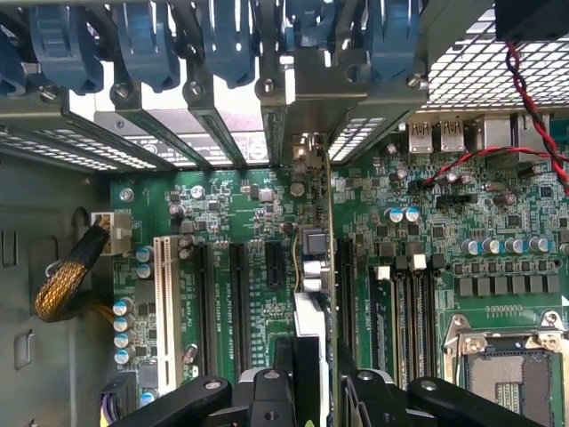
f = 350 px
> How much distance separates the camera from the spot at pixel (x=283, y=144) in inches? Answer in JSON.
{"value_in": 5.9}
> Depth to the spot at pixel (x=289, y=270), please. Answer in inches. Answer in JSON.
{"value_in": 8.1}
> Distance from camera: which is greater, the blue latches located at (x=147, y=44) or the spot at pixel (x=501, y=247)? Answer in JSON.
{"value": "spot at pixel (x=501, y=247)"}
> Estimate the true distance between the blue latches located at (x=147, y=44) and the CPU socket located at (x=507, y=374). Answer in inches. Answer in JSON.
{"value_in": 9.7}
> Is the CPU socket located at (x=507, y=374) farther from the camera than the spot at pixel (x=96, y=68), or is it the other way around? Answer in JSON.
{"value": "CPU socket located at (x=507, y=374)"}
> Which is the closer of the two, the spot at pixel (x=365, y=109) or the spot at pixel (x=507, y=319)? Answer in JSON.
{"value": "spot at pixel (x=365, y=109)"}
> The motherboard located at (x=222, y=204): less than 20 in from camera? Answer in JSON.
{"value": true}
